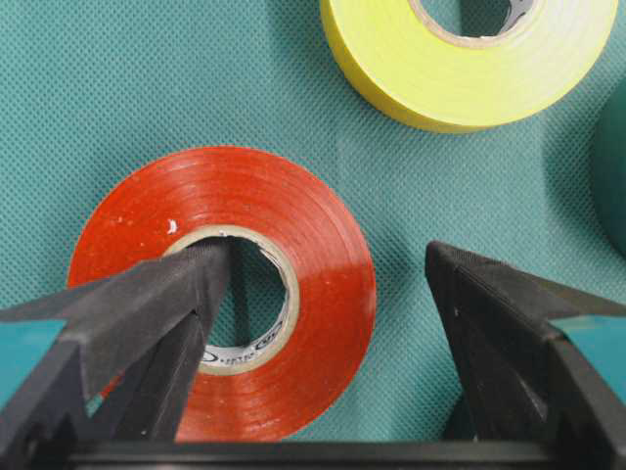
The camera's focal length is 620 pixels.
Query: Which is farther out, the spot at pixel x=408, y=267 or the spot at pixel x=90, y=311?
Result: Looks like the spot at pixel x=408, y=267.
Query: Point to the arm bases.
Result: I don't see the arm bases anywhere in the frame.
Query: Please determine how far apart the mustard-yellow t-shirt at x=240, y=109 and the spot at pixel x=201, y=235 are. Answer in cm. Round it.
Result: I can't find the mustard-yellow t-shirt in this picture.
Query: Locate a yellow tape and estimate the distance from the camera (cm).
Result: x=391, y=70, 15 centimeters
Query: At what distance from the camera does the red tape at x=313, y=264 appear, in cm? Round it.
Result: The camera is 15 centimeters from the red tape at x=313, y=264.
